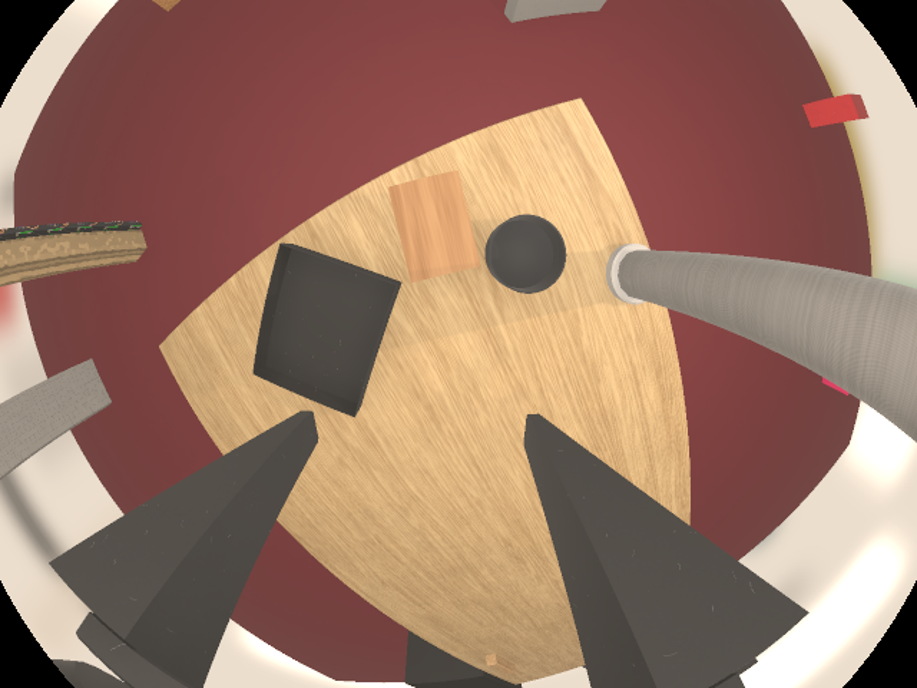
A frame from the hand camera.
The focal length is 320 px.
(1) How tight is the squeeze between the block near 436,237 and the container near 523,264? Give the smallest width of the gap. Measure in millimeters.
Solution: 17 mm
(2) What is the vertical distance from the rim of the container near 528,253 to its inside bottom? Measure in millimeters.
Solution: 43 mm
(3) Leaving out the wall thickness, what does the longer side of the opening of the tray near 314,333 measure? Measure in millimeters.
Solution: 195 mm
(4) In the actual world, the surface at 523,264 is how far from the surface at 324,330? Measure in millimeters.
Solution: 294 mm
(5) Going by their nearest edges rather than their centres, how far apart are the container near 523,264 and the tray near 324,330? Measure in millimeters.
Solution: 115 mm
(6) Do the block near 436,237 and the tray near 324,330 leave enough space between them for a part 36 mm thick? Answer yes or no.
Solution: no
